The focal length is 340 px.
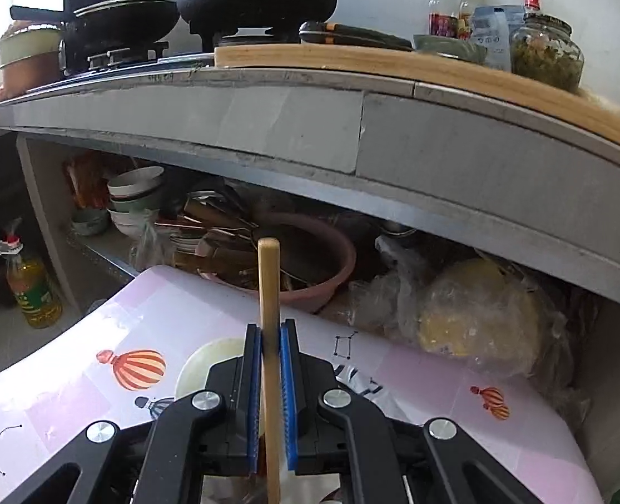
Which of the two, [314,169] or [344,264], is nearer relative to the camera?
[314,169]

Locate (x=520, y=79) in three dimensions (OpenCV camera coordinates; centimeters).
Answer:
(13.1, -10.2, 15.9)

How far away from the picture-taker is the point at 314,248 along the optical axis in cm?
62.4

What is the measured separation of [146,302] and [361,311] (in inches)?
12.03

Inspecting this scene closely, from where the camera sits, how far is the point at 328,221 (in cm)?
73.3

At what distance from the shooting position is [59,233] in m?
0.847

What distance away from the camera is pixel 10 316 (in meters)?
0.929

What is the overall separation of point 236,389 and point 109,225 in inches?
35.32

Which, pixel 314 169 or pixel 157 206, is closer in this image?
pixel 314 169

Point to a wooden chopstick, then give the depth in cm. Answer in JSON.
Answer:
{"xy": [269, 284], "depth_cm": 11.4}

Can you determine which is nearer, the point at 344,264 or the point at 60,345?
the point at 60,345

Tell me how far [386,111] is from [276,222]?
19.67 inches

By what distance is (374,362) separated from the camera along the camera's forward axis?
14.90 inches

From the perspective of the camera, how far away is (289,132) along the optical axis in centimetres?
23.5

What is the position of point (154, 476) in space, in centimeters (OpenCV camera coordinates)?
(-2.9, 4.4, 5.0)

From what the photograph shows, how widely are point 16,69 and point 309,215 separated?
0.907 m

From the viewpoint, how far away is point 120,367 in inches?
13.38

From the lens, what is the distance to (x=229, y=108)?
25.0 cm
